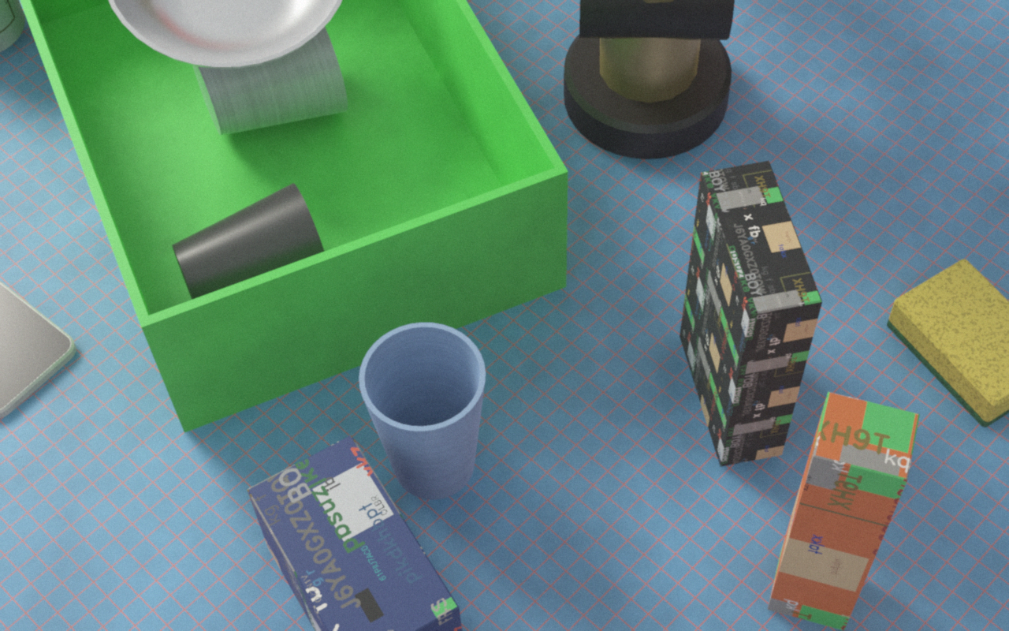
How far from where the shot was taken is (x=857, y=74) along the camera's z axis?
109.8cm

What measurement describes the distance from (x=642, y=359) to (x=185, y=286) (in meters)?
0.301

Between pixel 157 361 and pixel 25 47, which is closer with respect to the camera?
pixel 157 361

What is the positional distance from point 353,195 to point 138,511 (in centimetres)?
26.2

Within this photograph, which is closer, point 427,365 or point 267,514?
point 267,514

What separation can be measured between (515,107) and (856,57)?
0.303 meters

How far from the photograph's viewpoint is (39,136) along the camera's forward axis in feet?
3.563

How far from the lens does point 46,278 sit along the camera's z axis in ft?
3.341

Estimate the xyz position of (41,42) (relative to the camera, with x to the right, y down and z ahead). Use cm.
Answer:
(-29.2, -17.2, 97.1)

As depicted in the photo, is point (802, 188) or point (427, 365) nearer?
point (427, 365)

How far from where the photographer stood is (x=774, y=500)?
3.006 feet

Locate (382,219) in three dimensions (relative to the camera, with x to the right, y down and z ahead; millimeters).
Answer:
(-82, -64, 1034)

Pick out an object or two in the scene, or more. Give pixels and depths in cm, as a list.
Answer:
- cup [276, 89]: 102.3 cm
- box [746, 311]: 79.5 cm

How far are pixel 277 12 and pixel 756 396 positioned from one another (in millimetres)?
417

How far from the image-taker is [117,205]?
1.046 meters

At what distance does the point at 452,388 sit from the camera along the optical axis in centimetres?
90.5

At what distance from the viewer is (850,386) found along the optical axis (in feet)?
3.142

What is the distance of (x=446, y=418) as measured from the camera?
0.932 meters
